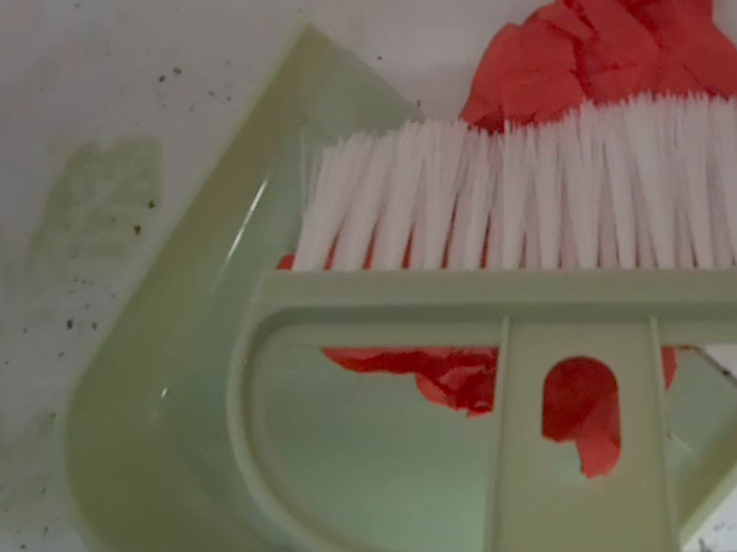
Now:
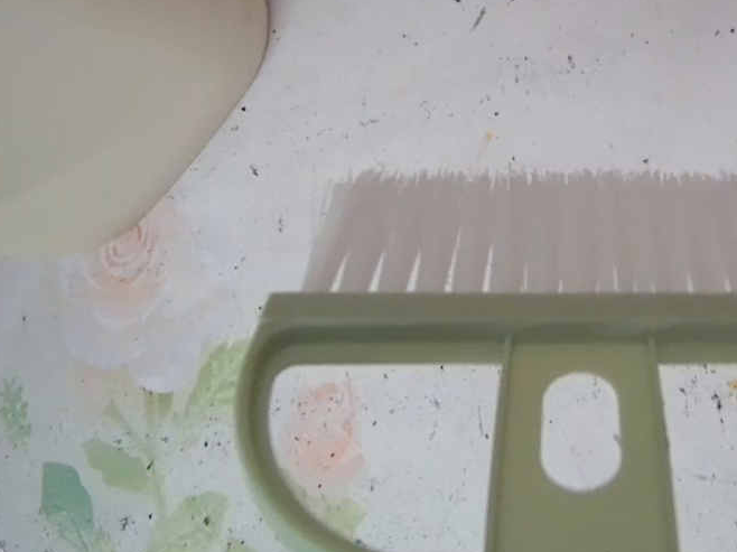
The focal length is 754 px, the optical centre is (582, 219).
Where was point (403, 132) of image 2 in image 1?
out of view
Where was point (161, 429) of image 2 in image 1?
out of view
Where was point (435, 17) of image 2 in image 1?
out of view
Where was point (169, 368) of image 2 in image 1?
out of view
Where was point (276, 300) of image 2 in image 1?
moved
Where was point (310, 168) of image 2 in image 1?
out of view
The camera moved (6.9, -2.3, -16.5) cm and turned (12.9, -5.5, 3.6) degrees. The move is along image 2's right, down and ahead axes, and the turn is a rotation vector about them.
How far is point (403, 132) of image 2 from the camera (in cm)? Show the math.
In image 1: out of view, so can't triangulate
Depth by eye ~ 34.2 cm
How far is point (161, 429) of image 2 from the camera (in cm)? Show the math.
In image 1: out of view, so can't triangulate
Depth by eye ~ 37.2 cm
